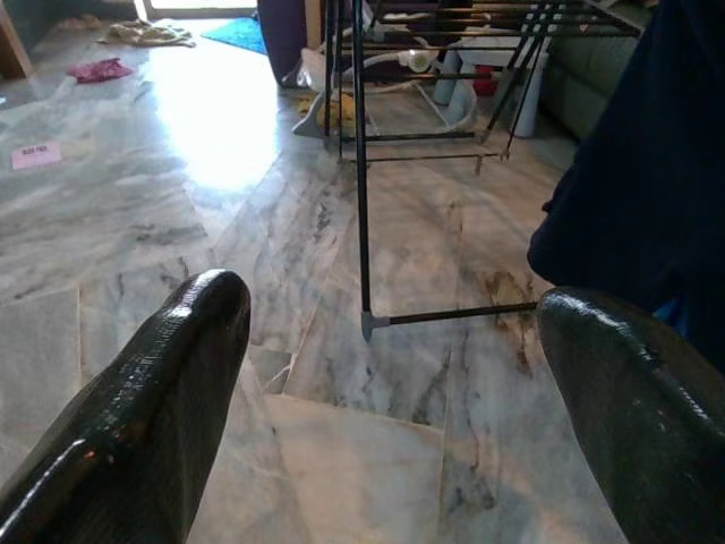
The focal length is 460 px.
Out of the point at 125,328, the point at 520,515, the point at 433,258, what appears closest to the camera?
the point at 520,515

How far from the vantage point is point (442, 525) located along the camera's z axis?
709mm

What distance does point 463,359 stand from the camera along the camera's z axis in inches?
36.22

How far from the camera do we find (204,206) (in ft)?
4.010

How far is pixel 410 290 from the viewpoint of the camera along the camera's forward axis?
1044 millimetres

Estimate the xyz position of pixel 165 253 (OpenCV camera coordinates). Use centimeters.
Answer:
(-47.7, -5.1, 109.0)

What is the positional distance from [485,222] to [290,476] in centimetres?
80.9

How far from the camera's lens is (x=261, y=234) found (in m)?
1.157

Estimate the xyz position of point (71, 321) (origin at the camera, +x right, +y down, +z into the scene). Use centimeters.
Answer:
(-60.8, 9.6, 94.1)

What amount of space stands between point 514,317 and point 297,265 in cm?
50.9

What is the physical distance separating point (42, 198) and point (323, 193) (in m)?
0.748

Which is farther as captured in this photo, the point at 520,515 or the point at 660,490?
the point at 520,515

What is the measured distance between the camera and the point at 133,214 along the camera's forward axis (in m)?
1.184

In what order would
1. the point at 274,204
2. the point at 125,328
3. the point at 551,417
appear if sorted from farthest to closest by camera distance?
1. the point at 274,204
2. the point at 125,328
3. the point at 551,417

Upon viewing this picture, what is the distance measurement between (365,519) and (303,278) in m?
0.529

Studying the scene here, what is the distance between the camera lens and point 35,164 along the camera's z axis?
132.0cm

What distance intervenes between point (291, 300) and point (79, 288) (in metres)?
0.468

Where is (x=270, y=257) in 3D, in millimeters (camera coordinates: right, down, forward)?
(-228, -40, 1096)

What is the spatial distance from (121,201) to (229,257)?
38.7cm

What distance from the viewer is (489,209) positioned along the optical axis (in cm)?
127.7

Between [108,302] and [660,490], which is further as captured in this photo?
[108,302]

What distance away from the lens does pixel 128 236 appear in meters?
1.124
